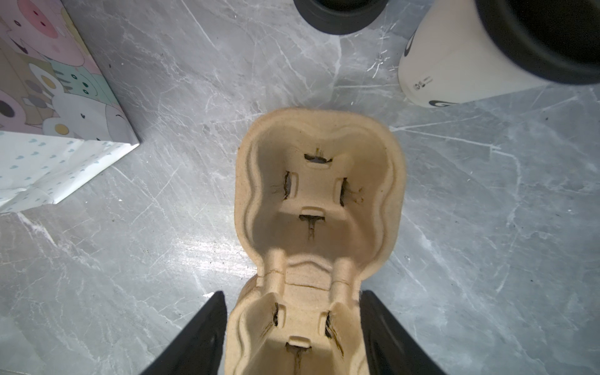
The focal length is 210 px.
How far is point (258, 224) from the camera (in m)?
0.147
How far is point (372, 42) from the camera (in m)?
0.186
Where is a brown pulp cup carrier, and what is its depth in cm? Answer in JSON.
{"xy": [317, 194], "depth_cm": 17.3}
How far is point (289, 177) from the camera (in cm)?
17.6
